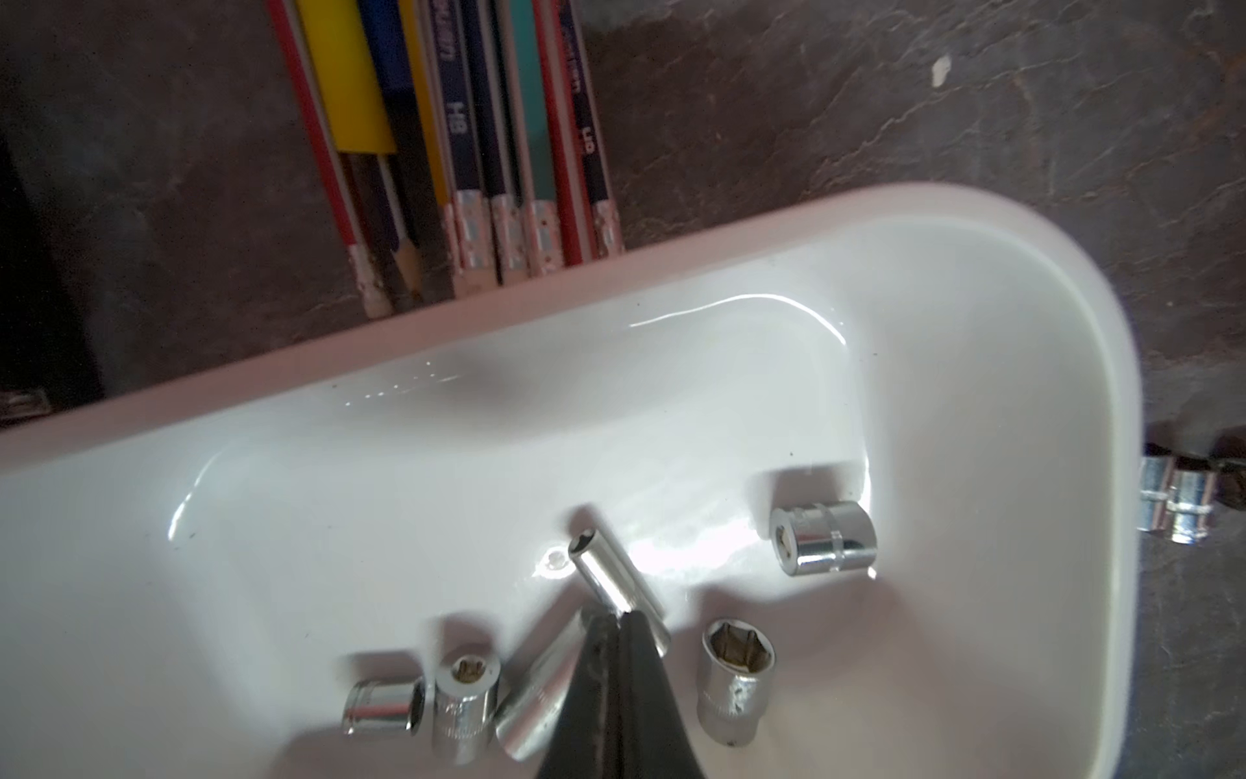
How much does the short socket seen at (737, 653) measure along its longest side? In cm, please. ~4.2 cm
Measured side to side, is the short socket seen at (737, 653) larger than 5.7 cm? no
